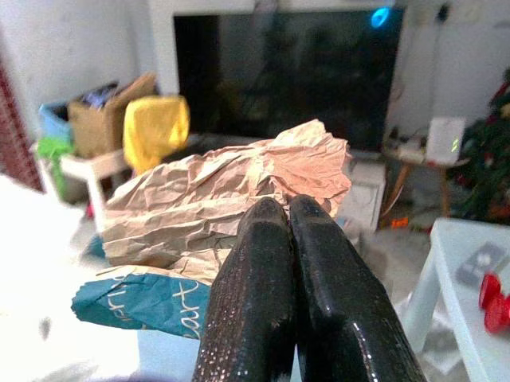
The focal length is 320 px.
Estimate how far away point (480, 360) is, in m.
0.49
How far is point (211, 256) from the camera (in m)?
0.12
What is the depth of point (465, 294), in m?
0.61
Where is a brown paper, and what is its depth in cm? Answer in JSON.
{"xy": [172, 218], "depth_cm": 12.5}
